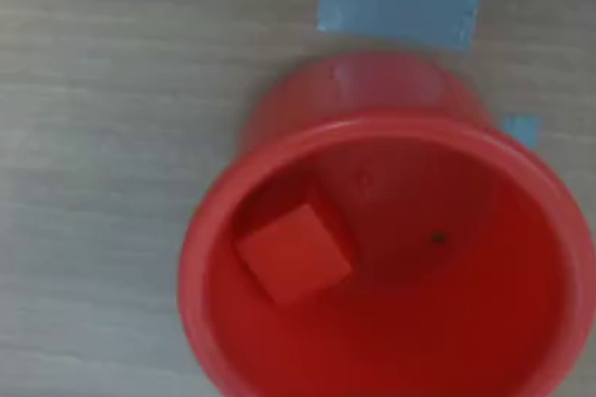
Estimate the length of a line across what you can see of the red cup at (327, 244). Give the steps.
Real size ≈ 8.9 cm
Endpoints: (182, 252), (588, 230)
Size in pixels = √((588 − 182)² + (252 − 230)²) = 407 px
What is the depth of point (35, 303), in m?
0.308
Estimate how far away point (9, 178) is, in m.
0.288
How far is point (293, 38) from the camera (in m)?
0.261
